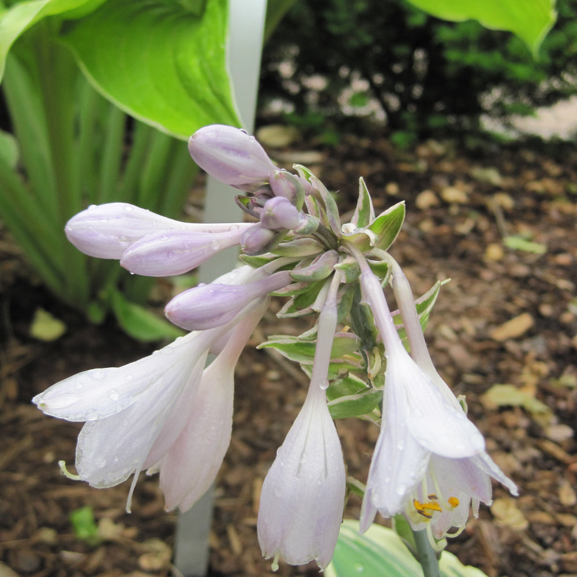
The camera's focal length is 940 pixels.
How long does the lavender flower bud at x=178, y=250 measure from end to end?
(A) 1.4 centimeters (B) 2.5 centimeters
(B)

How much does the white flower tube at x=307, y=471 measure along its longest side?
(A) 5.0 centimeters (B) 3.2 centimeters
(A)

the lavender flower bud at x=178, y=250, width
0.8 centimeters.

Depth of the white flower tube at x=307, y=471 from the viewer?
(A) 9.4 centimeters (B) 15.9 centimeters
(B)

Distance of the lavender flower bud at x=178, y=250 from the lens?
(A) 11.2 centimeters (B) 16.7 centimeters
(B)

